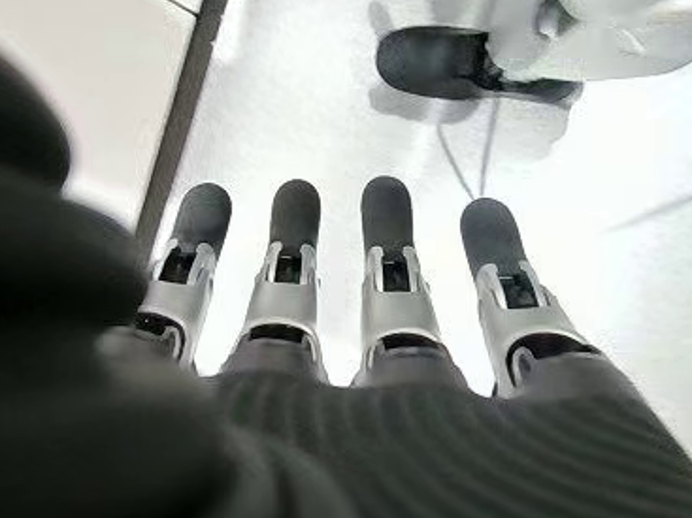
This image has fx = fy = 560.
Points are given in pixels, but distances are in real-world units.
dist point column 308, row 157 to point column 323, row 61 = 0.093m
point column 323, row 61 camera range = 0.525m
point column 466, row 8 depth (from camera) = 0.501m
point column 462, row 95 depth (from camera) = 0.499m
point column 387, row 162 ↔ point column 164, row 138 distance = 0.209m
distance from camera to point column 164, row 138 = 0.500m
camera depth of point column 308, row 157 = 0.537m
